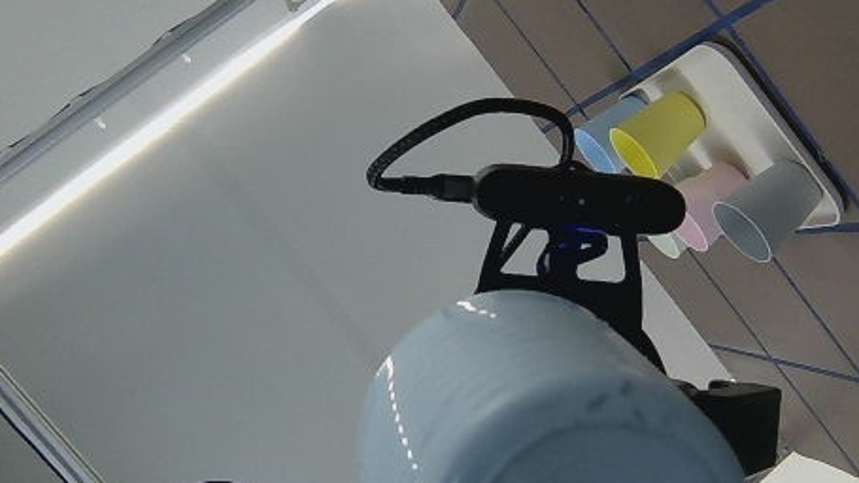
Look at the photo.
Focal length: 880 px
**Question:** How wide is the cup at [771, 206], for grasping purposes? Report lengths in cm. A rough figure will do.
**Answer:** My estimate is 6 centimeters.

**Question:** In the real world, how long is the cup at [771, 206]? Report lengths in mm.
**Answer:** Maybe 102 millimeters.

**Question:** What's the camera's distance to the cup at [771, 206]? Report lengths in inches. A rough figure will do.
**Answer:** It's 33 inches away.

